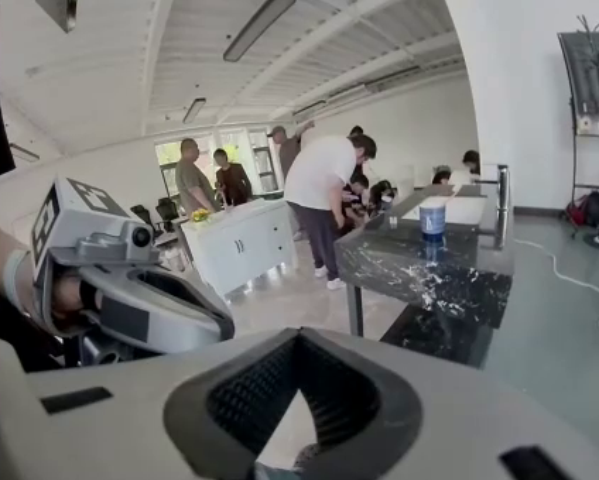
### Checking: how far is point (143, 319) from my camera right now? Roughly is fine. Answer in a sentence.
The camera is 0.1 m from point (143, 319).

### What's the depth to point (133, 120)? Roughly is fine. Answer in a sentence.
I'd estimate 3.2 m.

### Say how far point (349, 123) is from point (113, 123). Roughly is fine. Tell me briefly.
5.7 m or so.

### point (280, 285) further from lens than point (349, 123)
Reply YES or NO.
NO.

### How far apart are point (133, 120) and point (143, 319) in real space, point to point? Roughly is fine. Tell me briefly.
Best guess: 5.1 m.

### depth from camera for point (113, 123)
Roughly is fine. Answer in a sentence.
Its depth is about 2.9 m.

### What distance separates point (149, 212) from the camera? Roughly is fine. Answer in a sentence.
The camera is 4.4 m from point (149, 212).

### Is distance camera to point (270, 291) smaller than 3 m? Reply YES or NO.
YES.

